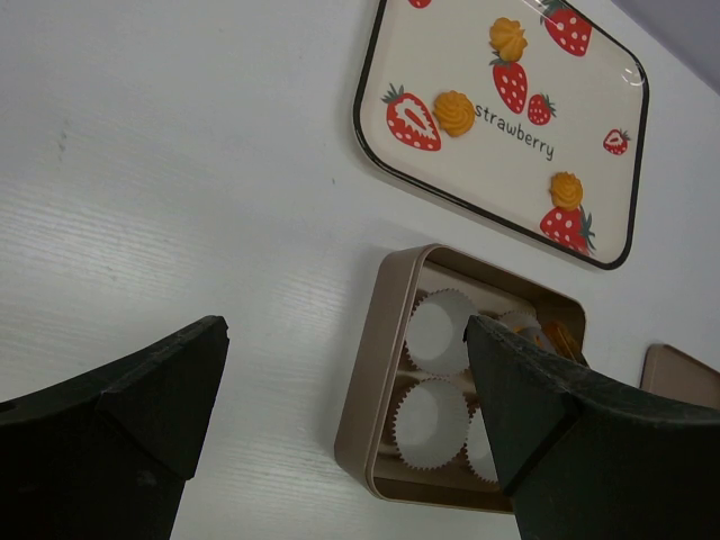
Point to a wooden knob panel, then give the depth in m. Wooden knob panel not found.
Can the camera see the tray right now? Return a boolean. True
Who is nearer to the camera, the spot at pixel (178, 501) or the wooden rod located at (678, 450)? Can't see any wooden rod.
